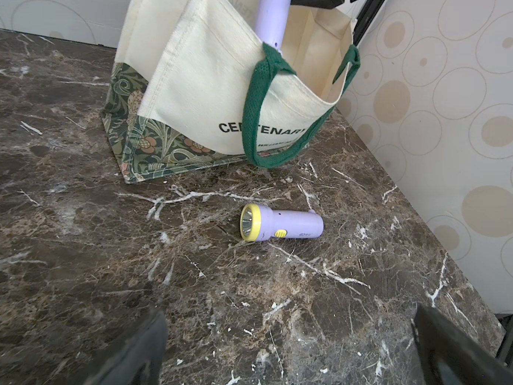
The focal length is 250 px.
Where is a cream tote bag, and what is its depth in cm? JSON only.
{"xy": [210, 101], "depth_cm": 25.3}
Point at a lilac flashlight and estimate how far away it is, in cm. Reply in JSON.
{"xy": [264, 223], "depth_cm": 31.3}
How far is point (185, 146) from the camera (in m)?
0.309
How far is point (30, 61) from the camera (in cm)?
34.9
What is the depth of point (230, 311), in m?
0.275
